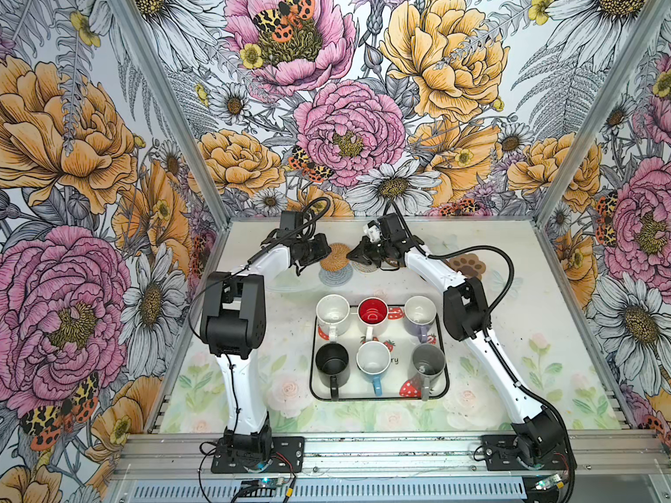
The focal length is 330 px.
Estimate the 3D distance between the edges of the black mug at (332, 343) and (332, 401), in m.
0.133
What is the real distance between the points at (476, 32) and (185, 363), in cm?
113.7
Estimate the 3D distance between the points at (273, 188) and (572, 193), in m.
1.027
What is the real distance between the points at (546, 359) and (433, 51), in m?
0.870
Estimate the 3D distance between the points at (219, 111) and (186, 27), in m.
0.211
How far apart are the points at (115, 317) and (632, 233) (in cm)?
126.2
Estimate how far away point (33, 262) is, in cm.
56.2
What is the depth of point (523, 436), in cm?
67.1
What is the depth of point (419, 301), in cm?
91.8
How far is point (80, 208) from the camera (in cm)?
65.5
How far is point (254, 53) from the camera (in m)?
0.862
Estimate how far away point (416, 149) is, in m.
1.074
